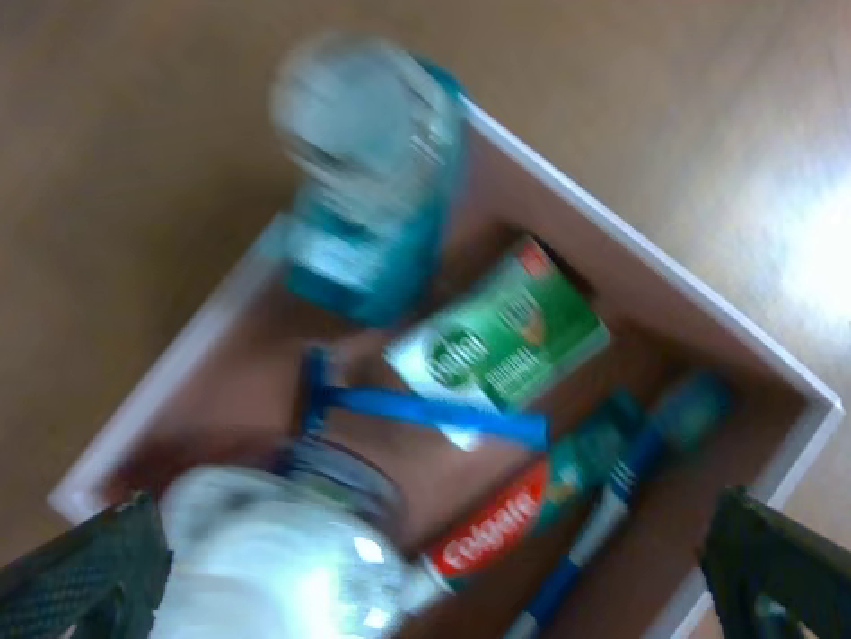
The toothpaste tube at (571, 469) measures 2.6 centimeters across.
The straight-line distance between the mouthwash bottle at (368, 103) and the container at (783, 420) is 19.6 centimeters.
The true length of the toothpaste tube at (571, 469), not its pixel size, is 14.2 centimeters.
The toothpaste tube at (571, 469) and the container at (783, 420) differ in depth, and the closer of them is the container.
